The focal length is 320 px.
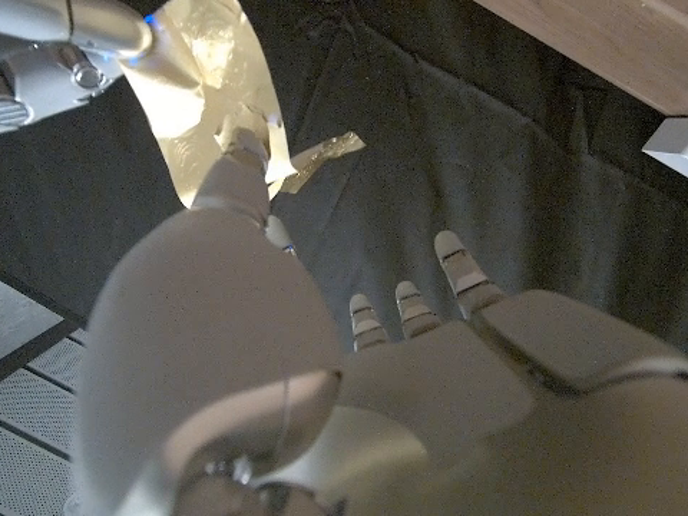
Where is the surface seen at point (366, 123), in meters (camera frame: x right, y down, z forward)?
(0.034, -0.195, 0.515)

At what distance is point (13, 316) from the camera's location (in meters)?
1.12

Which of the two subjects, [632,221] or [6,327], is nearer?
[632,221]

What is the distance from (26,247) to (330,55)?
2.461 ft

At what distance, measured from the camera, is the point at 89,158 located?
0.58 m

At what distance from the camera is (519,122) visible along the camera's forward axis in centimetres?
50.1

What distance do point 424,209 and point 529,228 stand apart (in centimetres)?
16.9

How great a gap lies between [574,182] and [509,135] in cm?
12.1

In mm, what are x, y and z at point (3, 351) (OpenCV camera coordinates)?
(-1306, 331, 1148)

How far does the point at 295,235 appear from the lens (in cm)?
57.2

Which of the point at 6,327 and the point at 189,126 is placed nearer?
the point at 189,126

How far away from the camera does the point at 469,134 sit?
511mm

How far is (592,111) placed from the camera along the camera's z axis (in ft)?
1.60

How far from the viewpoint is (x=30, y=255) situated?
676mm

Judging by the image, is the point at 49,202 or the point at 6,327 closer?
the point at 49,202

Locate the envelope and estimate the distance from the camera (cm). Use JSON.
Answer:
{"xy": [212, 79], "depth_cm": 14.0}

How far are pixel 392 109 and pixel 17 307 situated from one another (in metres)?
1.48

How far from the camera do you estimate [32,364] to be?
3.983ft

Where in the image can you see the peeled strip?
(323, 146)
